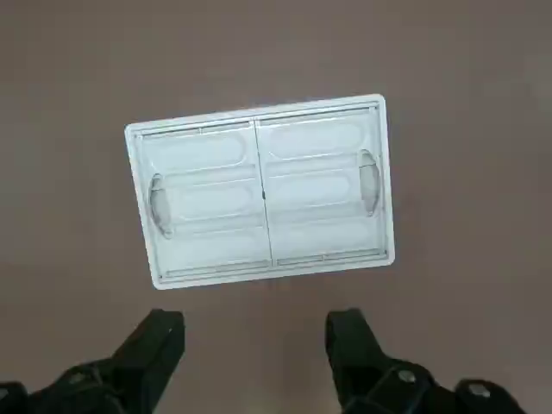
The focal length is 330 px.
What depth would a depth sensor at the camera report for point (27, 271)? 59.5 centimeters
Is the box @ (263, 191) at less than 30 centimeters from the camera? no
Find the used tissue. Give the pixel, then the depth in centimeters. can't see any used tissue
